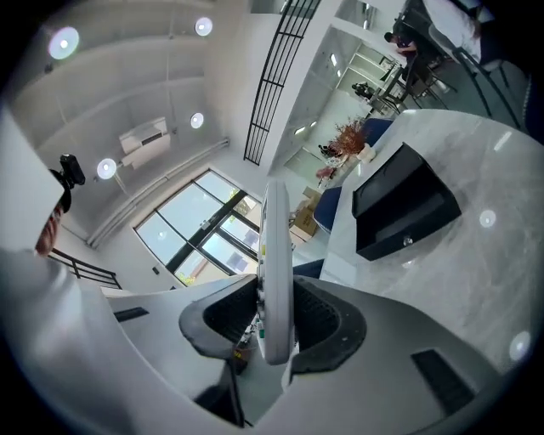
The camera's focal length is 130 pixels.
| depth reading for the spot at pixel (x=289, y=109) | 9.8 feet |
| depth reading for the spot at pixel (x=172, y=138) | 10.6 feet |
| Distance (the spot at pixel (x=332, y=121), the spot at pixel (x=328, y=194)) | 17.9 feet |
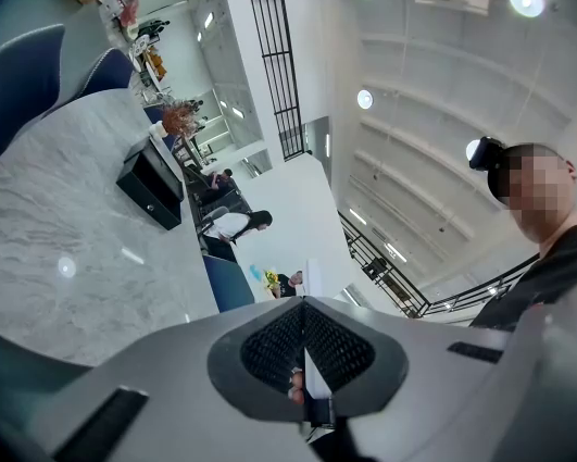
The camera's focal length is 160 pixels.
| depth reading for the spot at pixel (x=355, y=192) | 21.3 feet |
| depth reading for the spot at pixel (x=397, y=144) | 12.7 feet |
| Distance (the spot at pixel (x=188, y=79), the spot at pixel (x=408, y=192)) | 25.7 feet |
